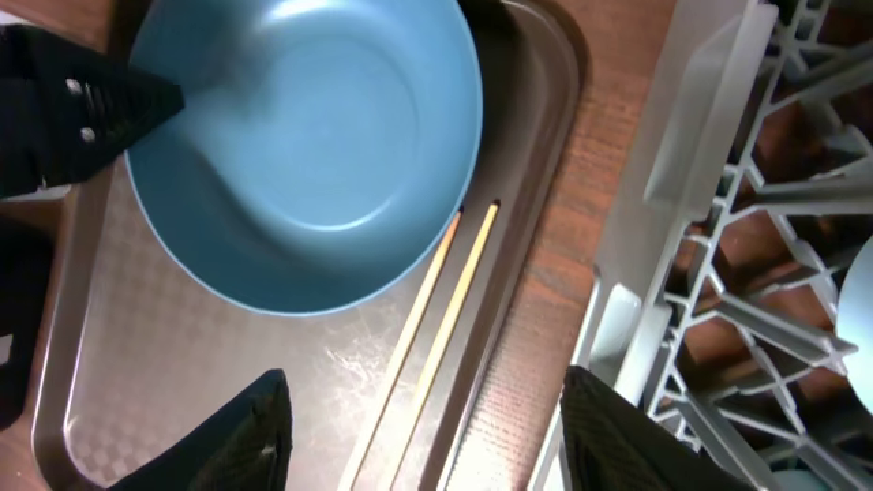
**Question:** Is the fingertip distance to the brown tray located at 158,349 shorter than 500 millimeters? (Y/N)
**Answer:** Y

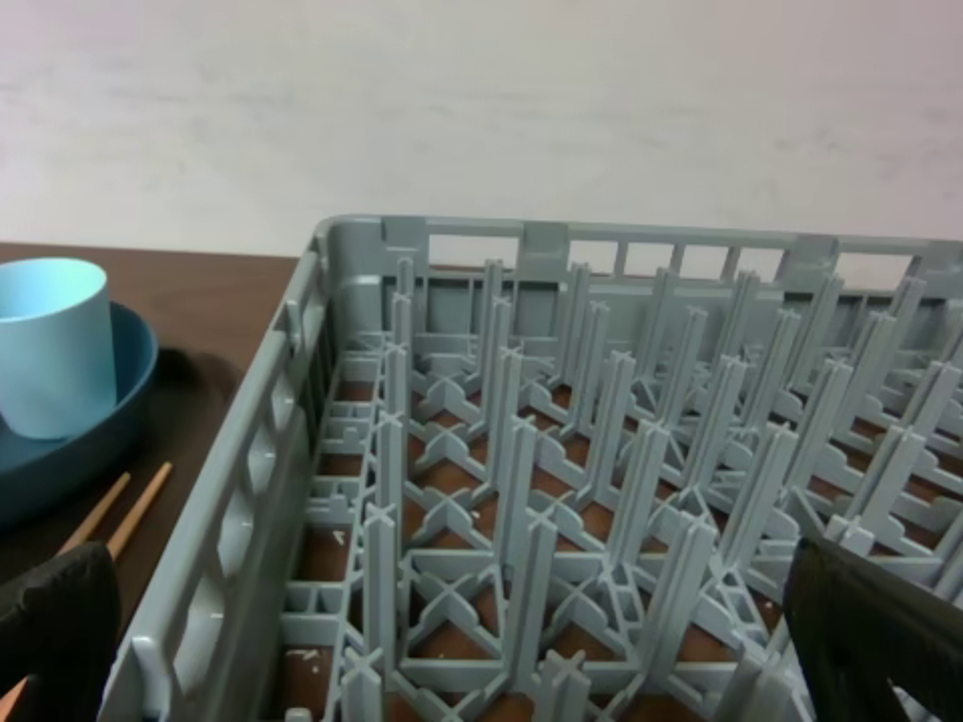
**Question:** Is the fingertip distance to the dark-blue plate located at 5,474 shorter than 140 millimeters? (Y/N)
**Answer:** N

